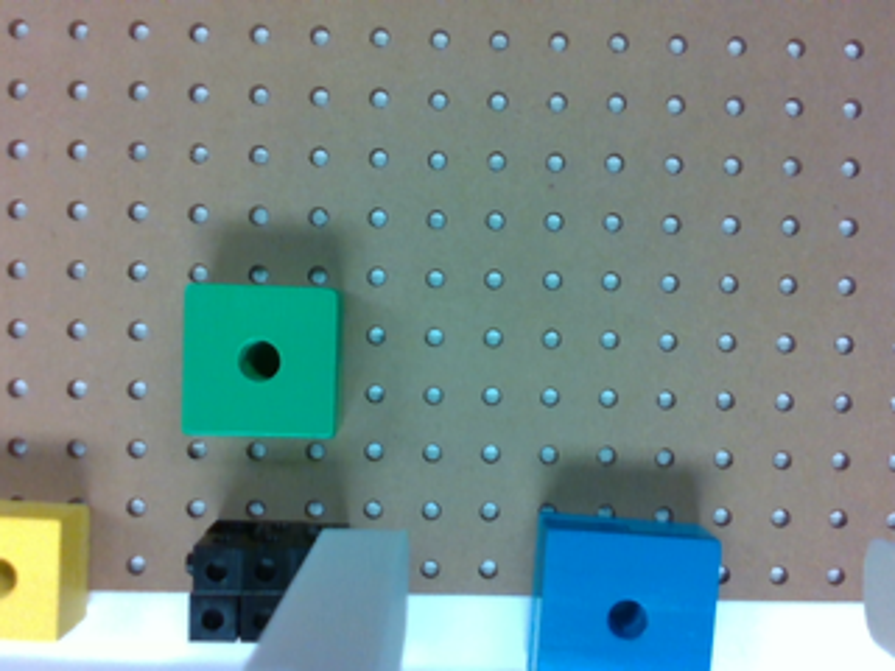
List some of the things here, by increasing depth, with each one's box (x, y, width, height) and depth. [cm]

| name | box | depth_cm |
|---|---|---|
| black plastic block | [241, 593, 41, 47] | 33.7 |
| black plastic block | [190, 593, 51, 50] | 34.2 |
| yellow block | [0, 500, 90, 140] | 34.5 |
| blue block | [529, 512, 193, 159] | 34.6 |
| green cube block | [182, 285, 159, 154] | 36.2 |

